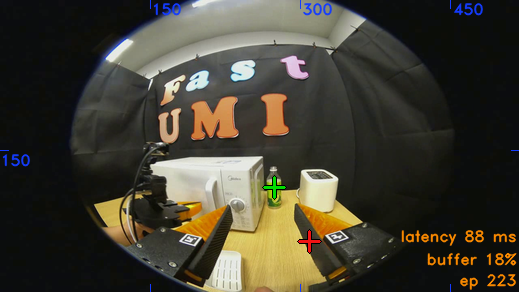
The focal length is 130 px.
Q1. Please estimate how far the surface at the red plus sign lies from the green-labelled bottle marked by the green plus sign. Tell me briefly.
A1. ~438 millimetres

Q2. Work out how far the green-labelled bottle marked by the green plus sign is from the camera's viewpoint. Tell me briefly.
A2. About 506 millimetres.

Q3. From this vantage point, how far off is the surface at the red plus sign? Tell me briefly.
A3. 77 millimetres from the camera.

